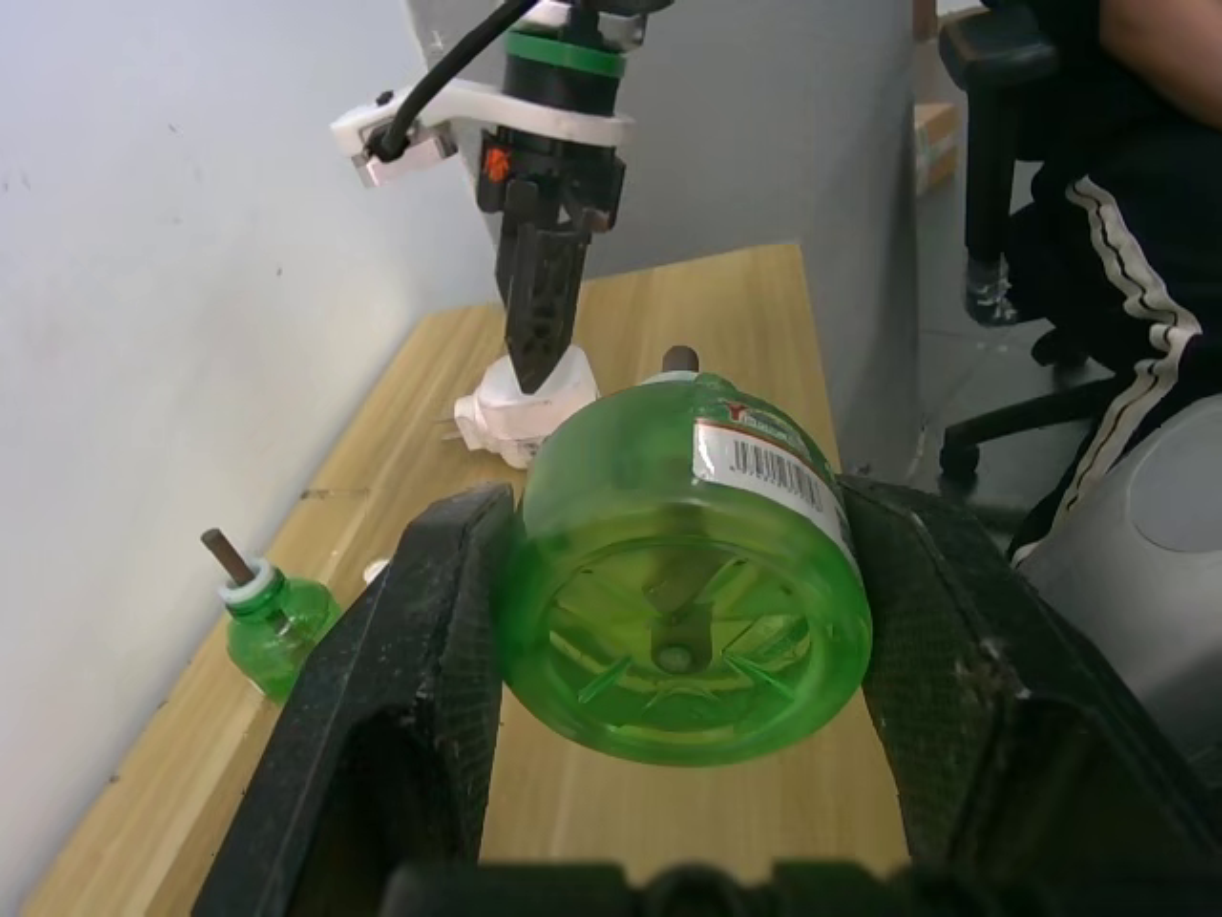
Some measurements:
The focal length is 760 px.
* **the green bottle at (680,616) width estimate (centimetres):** 4
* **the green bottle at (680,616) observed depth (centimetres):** 9
